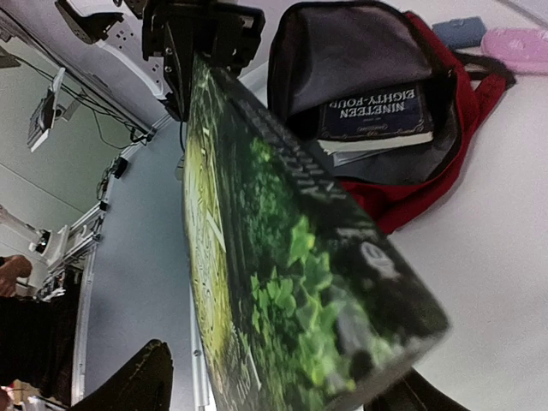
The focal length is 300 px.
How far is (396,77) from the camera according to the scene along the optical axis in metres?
0.336

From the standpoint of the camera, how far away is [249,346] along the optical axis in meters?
0.085

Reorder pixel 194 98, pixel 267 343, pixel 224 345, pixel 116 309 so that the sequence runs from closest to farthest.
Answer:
pixel 267 343 < pixel 224 345 < pixel 194 98 < pixel 116 309

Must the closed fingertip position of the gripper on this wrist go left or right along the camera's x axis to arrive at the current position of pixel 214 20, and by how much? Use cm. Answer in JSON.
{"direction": "left", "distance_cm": 4.3}

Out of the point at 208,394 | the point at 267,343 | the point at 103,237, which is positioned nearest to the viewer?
the point at 267,343

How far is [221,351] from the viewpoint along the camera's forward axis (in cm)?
12.3

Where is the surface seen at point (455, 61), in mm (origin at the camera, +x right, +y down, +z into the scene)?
(284, -220, 348)

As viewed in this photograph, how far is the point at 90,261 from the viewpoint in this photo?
0.781m

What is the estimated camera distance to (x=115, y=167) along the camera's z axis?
0.915 metres

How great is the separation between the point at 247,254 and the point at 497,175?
0.366 metres

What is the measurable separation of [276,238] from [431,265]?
30.7 cm

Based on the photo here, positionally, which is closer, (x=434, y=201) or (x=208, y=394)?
(x=434, y=201)

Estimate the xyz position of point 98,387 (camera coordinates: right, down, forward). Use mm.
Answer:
(-388, 414, 509)

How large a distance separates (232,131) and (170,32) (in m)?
0.148

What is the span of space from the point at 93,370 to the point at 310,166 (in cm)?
75.5

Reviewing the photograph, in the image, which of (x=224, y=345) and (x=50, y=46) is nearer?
(x=224, y=345)

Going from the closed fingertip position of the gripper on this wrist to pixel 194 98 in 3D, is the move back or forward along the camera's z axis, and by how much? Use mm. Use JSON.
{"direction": "forward", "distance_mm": 87}

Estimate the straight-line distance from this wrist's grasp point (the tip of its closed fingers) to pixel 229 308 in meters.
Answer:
0.024

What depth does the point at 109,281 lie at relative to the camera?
663 mm

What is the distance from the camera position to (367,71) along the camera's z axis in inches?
13.70

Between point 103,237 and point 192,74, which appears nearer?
point 192,74

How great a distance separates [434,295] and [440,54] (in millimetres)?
349

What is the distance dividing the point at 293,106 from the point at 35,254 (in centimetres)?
107.3

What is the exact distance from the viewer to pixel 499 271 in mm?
251

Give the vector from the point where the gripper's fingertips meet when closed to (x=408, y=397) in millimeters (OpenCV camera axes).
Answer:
(33, -4, -37)

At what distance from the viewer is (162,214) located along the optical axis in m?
0.647

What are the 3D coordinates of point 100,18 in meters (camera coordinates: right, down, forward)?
(-0.294, -0.330, 0.388)
